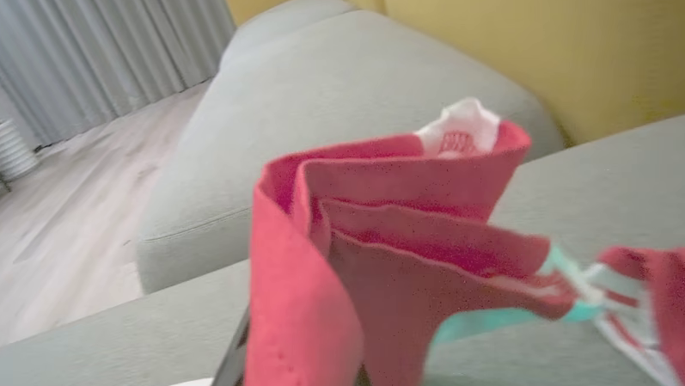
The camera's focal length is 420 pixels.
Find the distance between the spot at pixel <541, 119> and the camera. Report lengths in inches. 21
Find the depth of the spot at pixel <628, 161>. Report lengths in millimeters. 310
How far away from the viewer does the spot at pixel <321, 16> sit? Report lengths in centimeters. 156
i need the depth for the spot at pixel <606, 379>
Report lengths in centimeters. 17
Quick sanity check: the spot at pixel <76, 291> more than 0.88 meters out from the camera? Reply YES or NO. YES
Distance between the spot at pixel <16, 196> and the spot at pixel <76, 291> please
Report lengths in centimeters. 170
